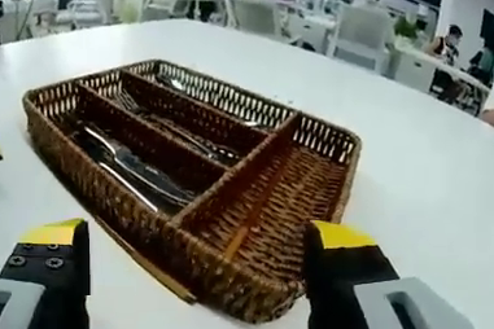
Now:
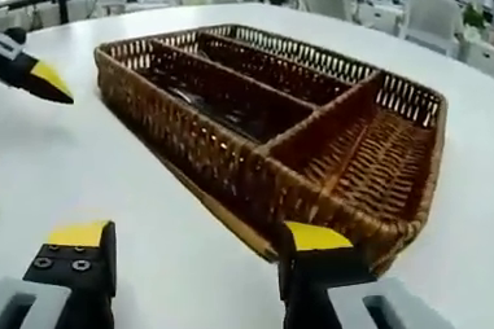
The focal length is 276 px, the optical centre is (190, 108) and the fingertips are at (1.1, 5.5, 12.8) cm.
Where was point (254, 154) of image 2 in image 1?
[168, 226]
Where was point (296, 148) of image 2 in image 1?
[207, 209]
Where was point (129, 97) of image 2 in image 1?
[57, 152]
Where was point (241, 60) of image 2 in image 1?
[163, 100]
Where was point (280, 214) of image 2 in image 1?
[194, 269]
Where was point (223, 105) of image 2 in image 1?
[144, 156]
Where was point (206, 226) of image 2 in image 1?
[135, 276]
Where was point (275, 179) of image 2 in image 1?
[186, 248]
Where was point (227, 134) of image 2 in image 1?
[145, 206]
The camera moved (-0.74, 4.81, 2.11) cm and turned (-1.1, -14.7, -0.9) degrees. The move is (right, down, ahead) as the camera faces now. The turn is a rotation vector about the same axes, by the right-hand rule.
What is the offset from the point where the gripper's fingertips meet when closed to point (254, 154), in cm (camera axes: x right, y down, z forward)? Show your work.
Same point in image 1: (168, 226)
Lens distortion: too large to triangulate
Estimated depth ≈ 14.4 cm
Right of the camera = (x - centre x) × depth / focal length = (254 - 190) × 14.4 / 276 = 3.3 cm
Down from the camera = (y - centre y) × depth / focal length = (154 - 108) × 14.4 / 276 = 2.4 cm
Offset = (right, down, depth) - fingertips = (3.3, 2.4, 14.4) - (1.1, 5.5, 12.8) = (2.2, -3.1, 1.6) cm
Between the fingers? no
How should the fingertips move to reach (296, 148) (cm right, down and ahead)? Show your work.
Same point in image 1: (207, 209)
Lens distortion: small
Without the rotation = (207, 209) rotated by (1.1, 14.7, 0.9) degrees = (279, 209)
Disparity in y = 209 - 148 = 61 px
Pixels from centre = 209 - 108 = 101 px
Depth = (focal length × move down - pixels from centre × move ahead) / disparity = (276 × 4.81 - 101 × 2.11) / 61 = (1327.56 - 213.11) / 61 = 1114.45 / 61 = 18.3 cm
Right of the camera ≈ 7.5 cm
Down from the camera ≈ 2.8 cm
Offset = (right, down, depth) - fingertips = (7.5, 2.8, 18.3) - (1.1, 5.5, 12.8) = (6.4, -2.7, 5.5) cm
Between the fingers? no
